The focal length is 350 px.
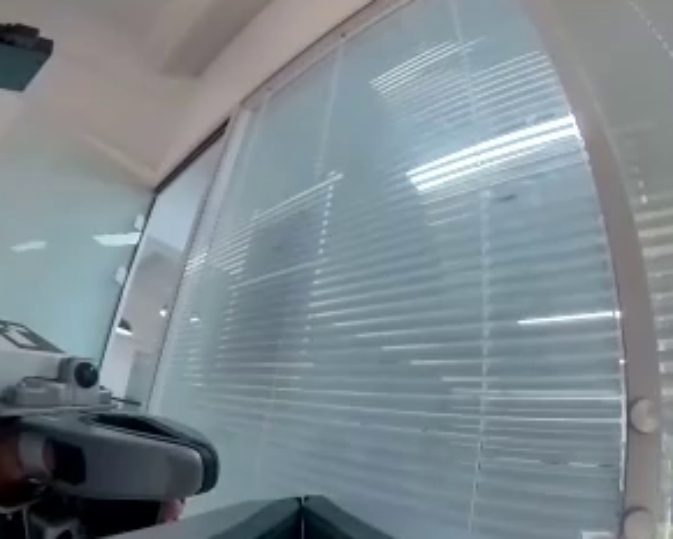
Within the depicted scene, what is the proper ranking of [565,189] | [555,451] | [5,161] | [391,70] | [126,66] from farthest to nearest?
1. [126,66]
2. [5,161]
3. [391,70]
4. [565,189]
5. [555,451]

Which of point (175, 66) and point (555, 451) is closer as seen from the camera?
point (555, 451)

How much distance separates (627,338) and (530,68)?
44.4 cm

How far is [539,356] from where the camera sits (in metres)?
0.342

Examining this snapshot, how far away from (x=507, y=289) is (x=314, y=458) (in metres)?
0.353

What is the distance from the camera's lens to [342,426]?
46.5cm

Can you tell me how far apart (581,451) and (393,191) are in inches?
18.24

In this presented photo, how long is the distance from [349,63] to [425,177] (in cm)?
53.7

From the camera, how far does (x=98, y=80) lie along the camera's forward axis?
1595 mm

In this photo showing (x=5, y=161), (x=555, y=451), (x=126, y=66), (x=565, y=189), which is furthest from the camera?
(x=126, y=66)

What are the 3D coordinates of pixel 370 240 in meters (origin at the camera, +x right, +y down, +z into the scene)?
(0.056, -0.049, 0.588)

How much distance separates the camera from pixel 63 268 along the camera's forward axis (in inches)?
51.43

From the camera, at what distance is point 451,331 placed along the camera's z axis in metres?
0.428

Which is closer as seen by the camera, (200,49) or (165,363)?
(165,363)

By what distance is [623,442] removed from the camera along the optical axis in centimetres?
24.4

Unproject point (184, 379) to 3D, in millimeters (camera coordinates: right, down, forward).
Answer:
(-368, 261, 772)

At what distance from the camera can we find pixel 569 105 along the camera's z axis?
0.432m

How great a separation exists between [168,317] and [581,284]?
909 millimetres

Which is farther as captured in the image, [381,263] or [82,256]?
[82,256]

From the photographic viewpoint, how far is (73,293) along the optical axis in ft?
4.332

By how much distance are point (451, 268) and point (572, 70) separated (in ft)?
1.155

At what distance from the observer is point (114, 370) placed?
1364 mm

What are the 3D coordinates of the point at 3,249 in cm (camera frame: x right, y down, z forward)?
(-136.7, -13.4, 111.0)
